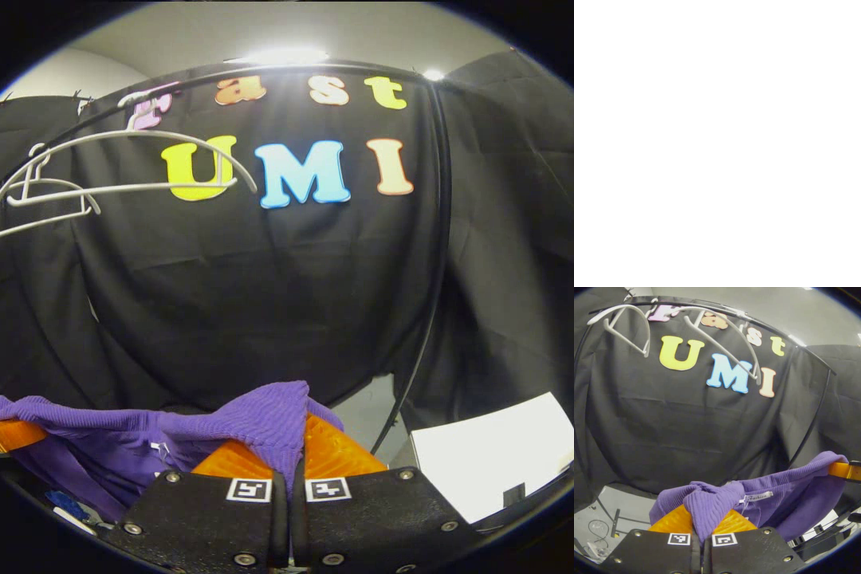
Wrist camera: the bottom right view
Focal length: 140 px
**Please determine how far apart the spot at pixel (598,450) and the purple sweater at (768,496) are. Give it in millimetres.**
roughly 1232 millimetres

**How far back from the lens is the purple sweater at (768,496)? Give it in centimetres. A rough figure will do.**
roughly 17 centimetres

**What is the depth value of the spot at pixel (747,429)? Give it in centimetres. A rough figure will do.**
roughly 131 centimetres

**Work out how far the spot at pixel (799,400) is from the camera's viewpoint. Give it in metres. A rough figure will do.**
roughly 1.22 metres

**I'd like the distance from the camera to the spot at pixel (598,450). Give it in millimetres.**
roughly 826 millimetres

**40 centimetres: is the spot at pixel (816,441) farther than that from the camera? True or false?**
true

